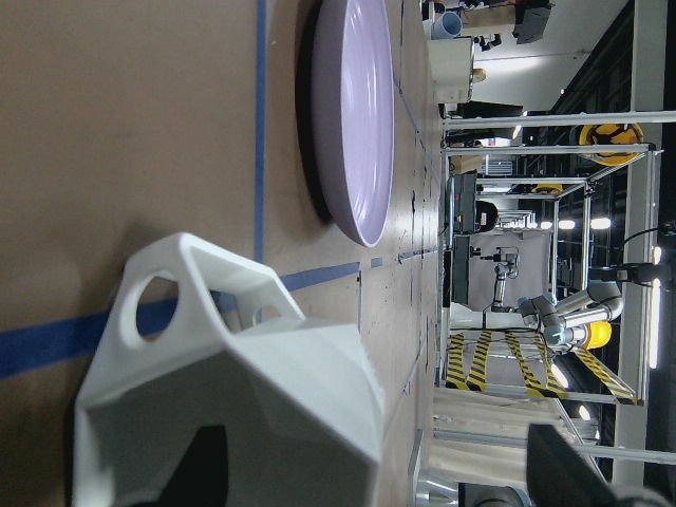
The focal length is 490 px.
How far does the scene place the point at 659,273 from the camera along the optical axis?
35.85 inches

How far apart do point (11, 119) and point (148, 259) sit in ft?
0.161

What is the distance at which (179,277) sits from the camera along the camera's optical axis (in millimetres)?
133

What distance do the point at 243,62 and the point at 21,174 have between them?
0.127m

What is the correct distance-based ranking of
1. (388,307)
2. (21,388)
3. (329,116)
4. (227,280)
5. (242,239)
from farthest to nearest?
(388,307), (329,116), (242,239), (227,280), (21,388)

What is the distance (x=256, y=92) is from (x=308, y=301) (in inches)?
5.39

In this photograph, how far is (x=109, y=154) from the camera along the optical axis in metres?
0.135

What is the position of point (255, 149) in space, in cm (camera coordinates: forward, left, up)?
(22.7, 4.1, 4.8)

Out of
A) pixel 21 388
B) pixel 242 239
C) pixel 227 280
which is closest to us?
pixel 21 388

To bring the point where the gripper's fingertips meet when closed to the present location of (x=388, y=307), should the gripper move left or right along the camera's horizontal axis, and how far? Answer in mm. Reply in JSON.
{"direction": "right", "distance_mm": 49}

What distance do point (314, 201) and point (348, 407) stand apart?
200 millimetres

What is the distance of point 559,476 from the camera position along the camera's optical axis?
0.123 meters

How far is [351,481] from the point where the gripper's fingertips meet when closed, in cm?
4.7

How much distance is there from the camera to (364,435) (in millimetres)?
121

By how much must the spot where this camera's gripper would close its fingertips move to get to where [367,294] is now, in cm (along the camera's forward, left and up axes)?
(34.0, -1.3, 1.6)

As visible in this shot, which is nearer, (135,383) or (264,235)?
(135,383)

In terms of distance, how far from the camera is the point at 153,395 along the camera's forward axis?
0.390 ft

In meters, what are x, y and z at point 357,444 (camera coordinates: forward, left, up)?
(0.114, -0.003, -0.045)

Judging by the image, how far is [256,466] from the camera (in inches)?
4.62

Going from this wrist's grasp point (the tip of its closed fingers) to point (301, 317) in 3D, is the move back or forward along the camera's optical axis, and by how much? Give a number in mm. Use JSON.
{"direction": "forward", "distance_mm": 49}

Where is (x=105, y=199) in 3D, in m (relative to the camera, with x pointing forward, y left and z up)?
(0.134, 0.065, 0.015)

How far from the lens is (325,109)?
0.273 m

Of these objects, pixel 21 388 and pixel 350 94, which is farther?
pixel 350 94

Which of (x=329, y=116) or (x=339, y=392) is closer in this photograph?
(x=339, y=392)

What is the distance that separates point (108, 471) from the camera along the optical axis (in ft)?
0.408

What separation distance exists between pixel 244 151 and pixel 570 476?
0.172 m

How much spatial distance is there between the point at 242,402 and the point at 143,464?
1.28 inches
